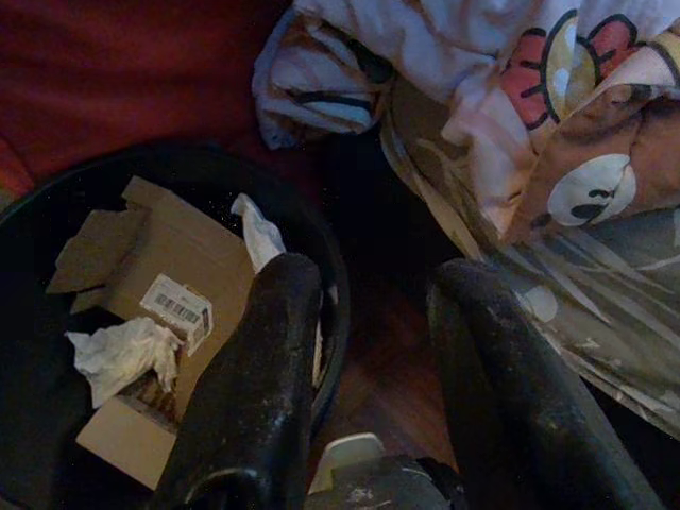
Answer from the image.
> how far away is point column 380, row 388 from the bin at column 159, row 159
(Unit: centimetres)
37.5 centimetres.
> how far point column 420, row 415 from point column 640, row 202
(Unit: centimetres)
39.4 centimetres.
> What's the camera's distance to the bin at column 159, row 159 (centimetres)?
35.0 centimetres.
